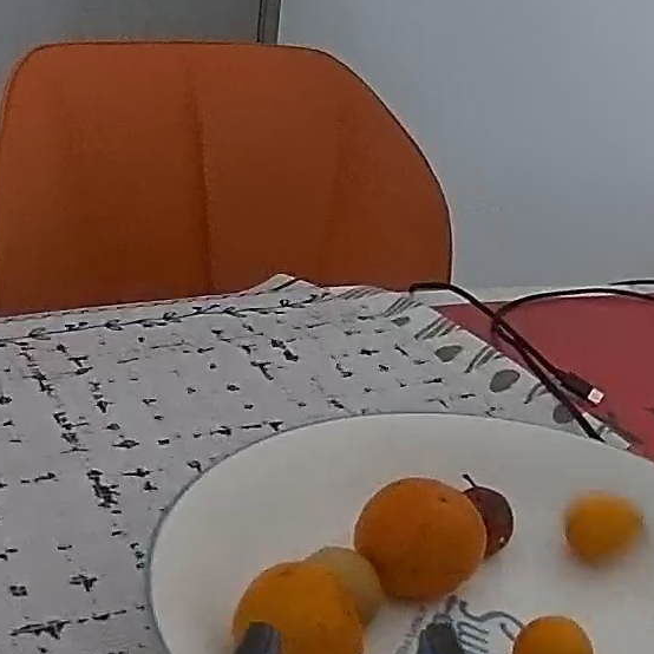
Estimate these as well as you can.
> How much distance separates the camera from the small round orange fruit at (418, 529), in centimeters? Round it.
The z-distance from the camera to the small round orange fruit at (418, 529) is 27 cm.
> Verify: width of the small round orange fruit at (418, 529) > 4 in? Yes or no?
no
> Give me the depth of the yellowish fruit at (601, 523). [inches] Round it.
The range from the camera to the yellowish fruit at (601, 523) is 12 in.
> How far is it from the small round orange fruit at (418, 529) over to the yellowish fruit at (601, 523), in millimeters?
Measured point to point, the small round orange fruit at (418, 529) and the yellowish fruit at (601, 523) are 74 mm apart.
